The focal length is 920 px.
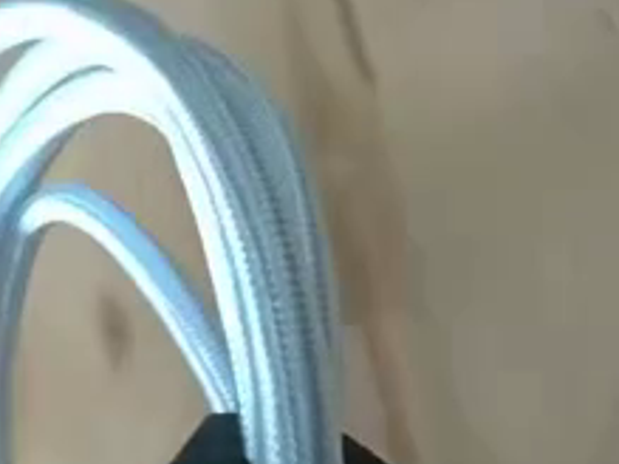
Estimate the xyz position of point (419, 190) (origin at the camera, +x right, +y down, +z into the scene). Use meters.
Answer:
(0.023, -0.009, 0.203)

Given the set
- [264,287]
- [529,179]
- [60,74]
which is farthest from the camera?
[529,179]

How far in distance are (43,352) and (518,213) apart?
0.13m

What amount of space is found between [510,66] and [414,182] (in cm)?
3.0

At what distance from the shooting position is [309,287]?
0.09m

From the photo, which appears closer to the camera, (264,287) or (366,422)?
(264,287)

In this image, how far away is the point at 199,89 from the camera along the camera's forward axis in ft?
0.31

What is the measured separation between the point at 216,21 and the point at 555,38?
87 millimetres

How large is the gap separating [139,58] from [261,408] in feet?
0.13

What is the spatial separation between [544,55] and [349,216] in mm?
52

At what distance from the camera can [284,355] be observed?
0.278 ft

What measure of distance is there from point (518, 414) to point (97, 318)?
113 millimetres

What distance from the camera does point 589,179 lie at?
7.35 inches

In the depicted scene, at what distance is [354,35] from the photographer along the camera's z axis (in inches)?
8.63

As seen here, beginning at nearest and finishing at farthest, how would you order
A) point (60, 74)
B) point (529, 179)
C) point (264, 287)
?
point (264, 287) < point (60, 74) < point (529, 179)

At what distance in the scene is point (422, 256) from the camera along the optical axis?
200 mm

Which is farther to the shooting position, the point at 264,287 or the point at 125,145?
the point at 125,145

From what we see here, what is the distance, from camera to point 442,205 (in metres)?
0.20

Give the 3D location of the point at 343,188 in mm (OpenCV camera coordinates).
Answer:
(7, -10, 213)

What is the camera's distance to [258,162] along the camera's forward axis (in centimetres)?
9.2

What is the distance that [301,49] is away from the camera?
0.23 meters

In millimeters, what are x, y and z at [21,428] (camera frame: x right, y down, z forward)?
(-81, 55, 246)

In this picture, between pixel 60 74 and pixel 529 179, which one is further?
pixel 529 179
